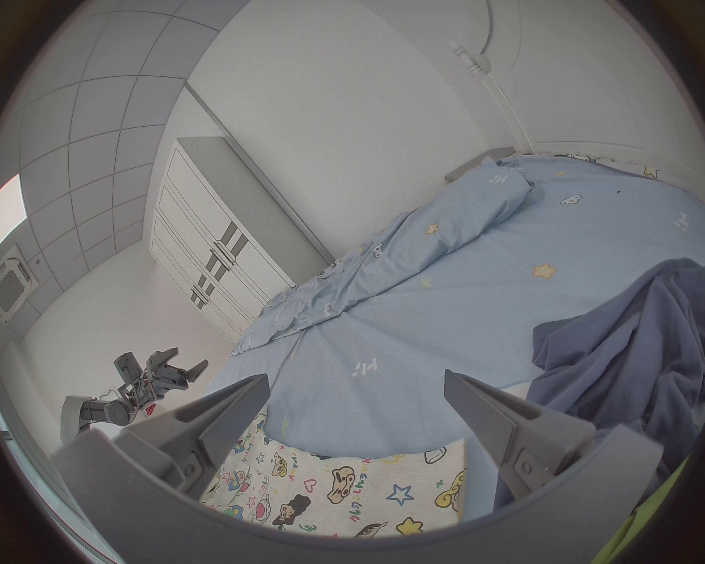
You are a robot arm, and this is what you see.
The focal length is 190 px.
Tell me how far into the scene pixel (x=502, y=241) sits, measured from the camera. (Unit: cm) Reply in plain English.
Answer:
The distance from the camera to pixel (x=502, y=241) is 31.6 cm.
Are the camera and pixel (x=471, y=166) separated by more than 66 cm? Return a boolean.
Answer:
true
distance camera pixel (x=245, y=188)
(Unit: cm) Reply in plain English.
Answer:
The estimated depth of pixel (x=245, y=188) from the camera is 130.1 cm.
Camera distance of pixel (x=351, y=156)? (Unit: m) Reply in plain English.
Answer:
The estimated depth of pixel (x=351, y=156) from the camera is 1.231 m.
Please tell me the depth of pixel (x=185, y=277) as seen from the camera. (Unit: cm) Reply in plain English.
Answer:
Looking through the camera, pixel (x=185, y=277) is about 166.6 cm away.
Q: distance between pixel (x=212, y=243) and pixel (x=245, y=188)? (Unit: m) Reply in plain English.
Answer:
The estimated distance from pixel (x=245, y=188) to pixel (x=212, y=243) is 0.515 m.
